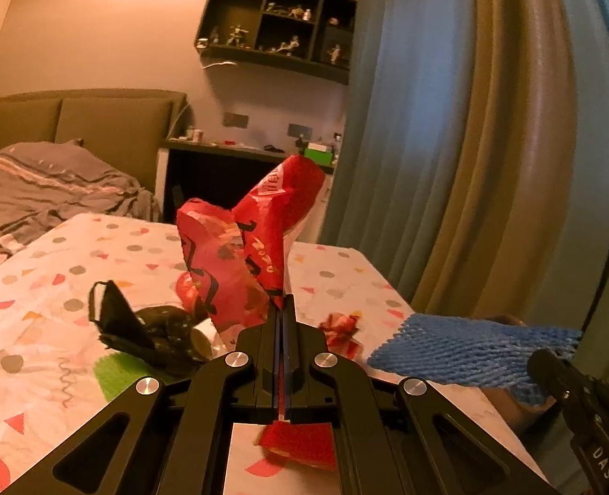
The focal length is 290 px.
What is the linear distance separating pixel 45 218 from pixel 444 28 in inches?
55.54

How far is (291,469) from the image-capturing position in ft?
0.618

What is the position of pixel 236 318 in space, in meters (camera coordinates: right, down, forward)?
(-0.028, 0.030, 0.116)

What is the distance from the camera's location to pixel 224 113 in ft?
5.628

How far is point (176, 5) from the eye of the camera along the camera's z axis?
4.215 feet

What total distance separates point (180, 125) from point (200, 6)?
91.8cm

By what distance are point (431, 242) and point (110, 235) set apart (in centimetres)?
74.9

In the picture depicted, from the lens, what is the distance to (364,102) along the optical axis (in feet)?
3.769

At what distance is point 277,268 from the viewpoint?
0.351 ft

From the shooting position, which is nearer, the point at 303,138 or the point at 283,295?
the point at 283,295

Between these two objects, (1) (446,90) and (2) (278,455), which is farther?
(1) (446,90)

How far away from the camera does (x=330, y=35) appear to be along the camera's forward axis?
4.795 ft

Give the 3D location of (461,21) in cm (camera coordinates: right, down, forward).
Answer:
(44.3, -59.3, 49.5)

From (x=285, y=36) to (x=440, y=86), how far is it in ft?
4.229

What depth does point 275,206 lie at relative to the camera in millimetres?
114

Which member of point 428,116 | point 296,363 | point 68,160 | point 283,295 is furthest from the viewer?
point 68,160

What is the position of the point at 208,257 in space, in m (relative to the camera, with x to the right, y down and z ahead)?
(-0.042, 0.005, 0.119)

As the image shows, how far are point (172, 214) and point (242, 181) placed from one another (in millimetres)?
449

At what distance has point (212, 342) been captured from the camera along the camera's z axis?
0.256m

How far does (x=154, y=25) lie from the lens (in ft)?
4.298

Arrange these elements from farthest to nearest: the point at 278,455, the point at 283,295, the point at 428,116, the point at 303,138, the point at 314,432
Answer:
the point at 303,138, the point at 428,116, the point at 278,455, the point at 314,432, the point at 283,295

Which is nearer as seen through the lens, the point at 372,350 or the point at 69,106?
the point at 372,350

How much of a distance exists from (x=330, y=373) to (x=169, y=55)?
210.3 centimetres
